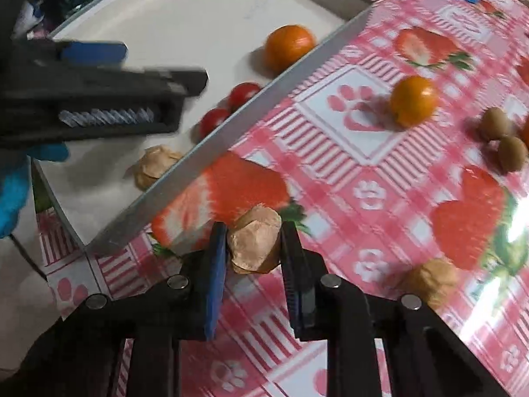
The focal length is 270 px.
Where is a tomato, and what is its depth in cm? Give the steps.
Pixel: (240, 95)
Edge pixels: (228, 104), (254, 82)
Apparent size = sqrt((254 - 228)^2 + (104 - 82)^2) = 34 px
Physical size ≈ 2.2 cm
Depth = focal length * physical size / apparent size = 270 * 2.2 / 34 = 17.5 cm
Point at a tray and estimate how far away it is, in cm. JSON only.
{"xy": [206, 8], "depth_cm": 23.2}
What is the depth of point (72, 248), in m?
0.151
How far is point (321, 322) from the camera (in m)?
0.064
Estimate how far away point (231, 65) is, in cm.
20.0
